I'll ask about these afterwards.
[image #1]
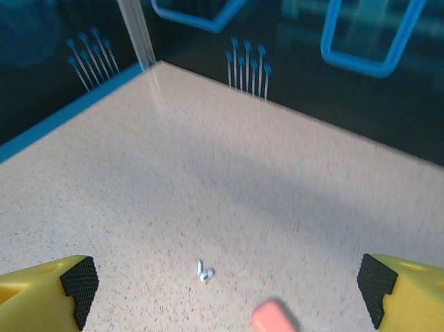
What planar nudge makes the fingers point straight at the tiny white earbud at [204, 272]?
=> left by 31 millimetres; down by 251 millimetres
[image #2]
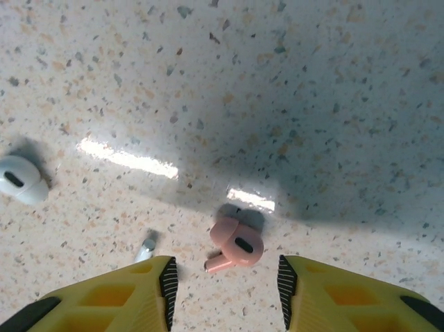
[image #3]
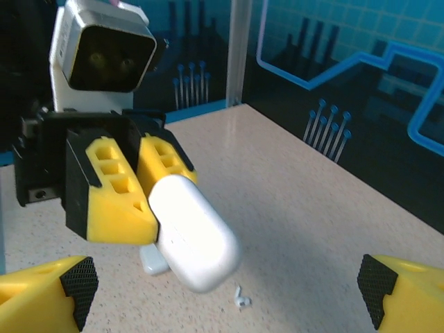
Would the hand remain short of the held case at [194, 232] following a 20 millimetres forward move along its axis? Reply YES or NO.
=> YES
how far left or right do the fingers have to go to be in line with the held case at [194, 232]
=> left by 15 millimetres
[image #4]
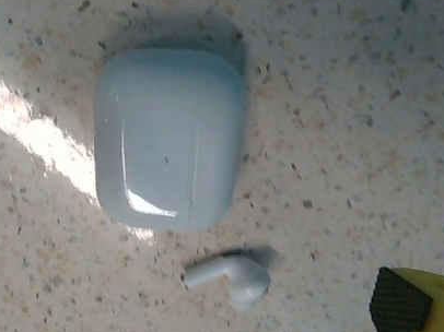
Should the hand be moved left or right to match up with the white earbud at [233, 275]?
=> right
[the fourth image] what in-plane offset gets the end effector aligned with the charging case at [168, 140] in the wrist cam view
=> left by 0 millimetres; up by 15 millimetres
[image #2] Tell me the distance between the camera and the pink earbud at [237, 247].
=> about 106 millimetres
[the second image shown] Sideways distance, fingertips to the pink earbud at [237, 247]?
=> right by 4 millimetres
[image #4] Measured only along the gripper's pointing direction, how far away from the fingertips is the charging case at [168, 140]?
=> about 42 millimetres
